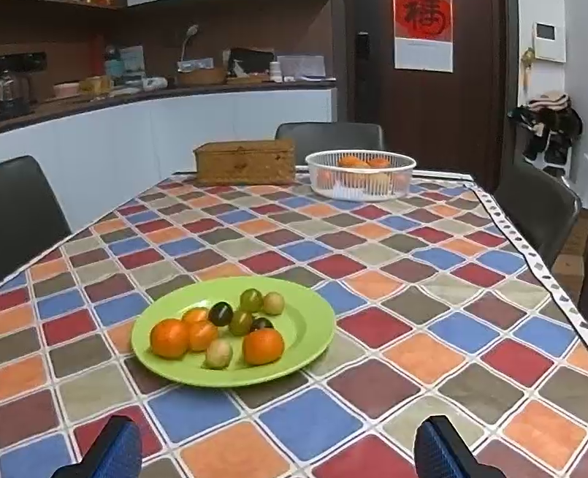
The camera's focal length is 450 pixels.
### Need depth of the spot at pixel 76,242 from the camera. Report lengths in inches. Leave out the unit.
31.2

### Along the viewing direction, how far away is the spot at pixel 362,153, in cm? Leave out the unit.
115.2

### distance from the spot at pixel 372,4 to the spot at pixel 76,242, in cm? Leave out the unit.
212.0

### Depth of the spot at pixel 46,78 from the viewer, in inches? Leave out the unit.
72.2

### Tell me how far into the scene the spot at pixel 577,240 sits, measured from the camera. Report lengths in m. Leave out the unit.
1.786

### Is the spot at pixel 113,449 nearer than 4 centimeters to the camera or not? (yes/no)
No.

